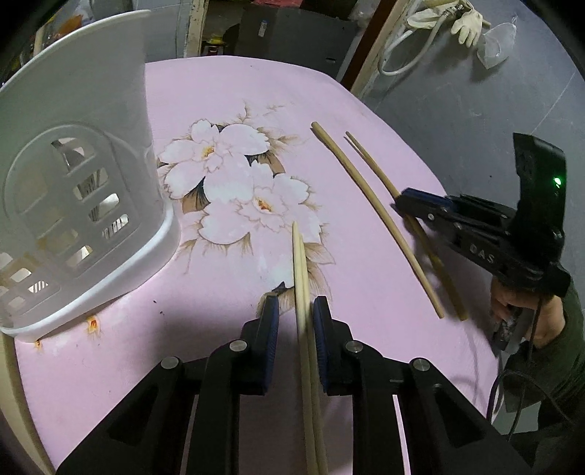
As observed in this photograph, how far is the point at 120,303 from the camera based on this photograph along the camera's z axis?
0.109m

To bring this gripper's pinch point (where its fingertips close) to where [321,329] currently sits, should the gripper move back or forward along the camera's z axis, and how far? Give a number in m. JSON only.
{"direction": "back", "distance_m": 0.035}

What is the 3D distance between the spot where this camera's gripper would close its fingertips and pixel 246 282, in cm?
3.4

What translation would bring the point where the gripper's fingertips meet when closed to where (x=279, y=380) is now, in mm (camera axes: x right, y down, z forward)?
(-8, 46, -13)

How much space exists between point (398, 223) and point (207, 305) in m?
0.184

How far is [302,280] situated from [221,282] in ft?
0.176

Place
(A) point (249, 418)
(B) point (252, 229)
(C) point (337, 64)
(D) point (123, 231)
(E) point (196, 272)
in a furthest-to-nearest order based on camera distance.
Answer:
(C) point (337, 64), (B) point (252, 229), (E) point (196, 272), (A) point (249, 418), (D) point (123, 231)

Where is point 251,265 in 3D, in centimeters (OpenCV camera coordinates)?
(-2.8, 1.3, 14.7)

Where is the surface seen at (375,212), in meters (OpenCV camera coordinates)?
(0.078, -0.033, 0.204)

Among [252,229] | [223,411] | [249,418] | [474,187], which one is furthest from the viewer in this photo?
[474,187]

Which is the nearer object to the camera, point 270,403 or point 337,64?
point 270,403

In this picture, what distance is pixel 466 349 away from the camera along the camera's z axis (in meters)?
0.162

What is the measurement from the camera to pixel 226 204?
0.532ft

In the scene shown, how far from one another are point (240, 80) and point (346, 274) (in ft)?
1.015

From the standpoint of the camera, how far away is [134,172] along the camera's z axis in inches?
2.50

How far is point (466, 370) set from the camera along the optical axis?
0.493ft

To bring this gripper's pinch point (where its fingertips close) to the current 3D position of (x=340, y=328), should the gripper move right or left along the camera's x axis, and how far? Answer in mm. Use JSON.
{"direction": "right", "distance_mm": 21}

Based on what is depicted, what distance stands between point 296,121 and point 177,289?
0.225 meters

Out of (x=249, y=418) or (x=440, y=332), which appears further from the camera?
(x=440, y=332)

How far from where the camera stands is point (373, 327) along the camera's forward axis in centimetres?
15.0

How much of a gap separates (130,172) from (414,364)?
123 mm

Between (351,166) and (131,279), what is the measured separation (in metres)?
0.218

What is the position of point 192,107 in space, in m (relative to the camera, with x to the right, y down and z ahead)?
(-0.121, -0.165, 0.209)

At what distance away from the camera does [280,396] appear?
11.2 centimetres

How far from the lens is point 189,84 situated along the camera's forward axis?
0.759 ft

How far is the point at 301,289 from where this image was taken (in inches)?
5.71

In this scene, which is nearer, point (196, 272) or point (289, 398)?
point (289, 398)
